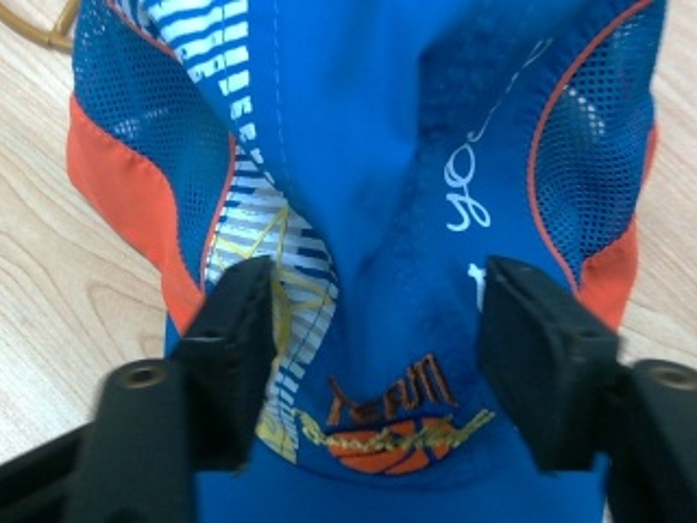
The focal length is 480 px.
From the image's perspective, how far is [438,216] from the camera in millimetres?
90

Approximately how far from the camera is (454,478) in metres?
0.122

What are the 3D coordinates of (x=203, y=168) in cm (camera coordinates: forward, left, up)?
(10.5, 3.2, 2.1)

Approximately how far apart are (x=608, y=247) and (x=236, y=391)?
96mm

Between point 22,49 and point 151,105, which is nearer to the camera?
point 151,105

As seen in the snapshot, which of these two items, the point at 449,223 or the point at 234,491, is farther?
the point at 234,491

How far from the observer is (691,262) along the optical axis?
17.8 cm

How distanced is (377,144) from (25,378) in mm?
160

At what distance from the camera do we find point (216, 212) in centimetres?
9.7

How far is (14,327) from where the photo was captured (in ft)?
0.560

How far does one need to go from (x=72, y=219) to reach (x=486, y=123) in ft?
0.519

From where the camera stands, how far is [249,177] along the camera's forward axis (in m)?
0.098

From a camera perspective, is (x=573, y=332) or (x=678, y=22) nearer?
(x=573, y=332)

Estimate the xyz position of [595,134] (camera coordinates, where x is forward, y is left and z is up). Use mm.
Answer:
(118, -61, 31)

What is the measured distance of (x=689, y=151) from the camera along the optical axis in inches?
7.34

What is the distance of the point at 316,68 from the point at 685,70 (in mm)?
185

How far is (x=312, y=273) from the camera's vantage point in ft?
0.285
